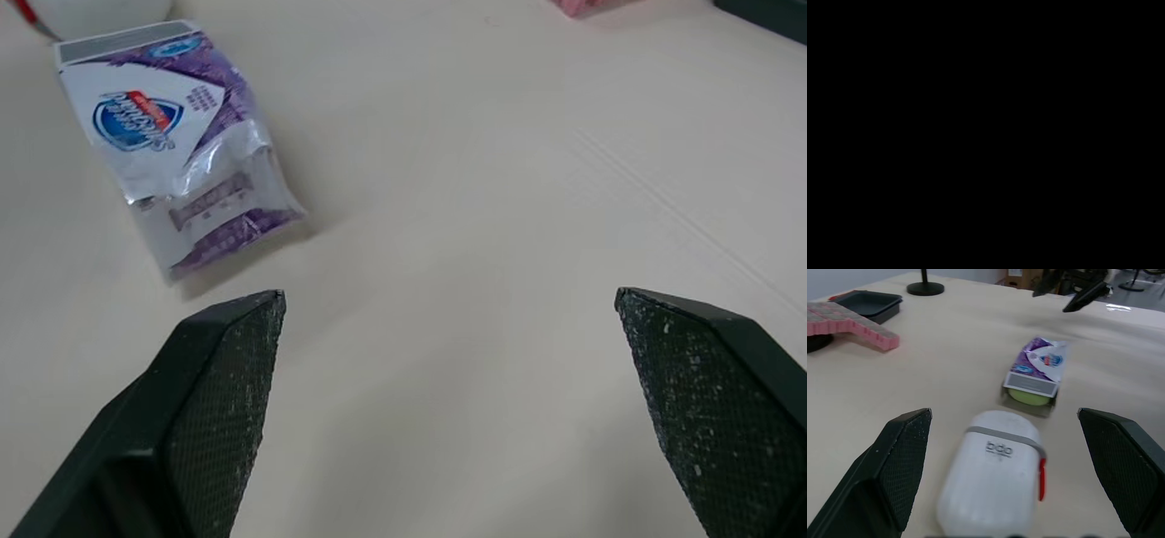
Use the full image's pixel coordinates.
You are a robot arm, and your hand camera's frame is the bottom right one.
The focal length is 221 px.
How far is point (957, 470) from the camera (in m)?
0.151
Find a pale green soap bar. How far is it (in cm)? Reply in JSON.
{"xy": [1030, 395], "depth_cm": 25.0}
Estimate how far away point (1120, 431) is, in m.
0.072
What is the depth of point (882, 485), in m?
0.059
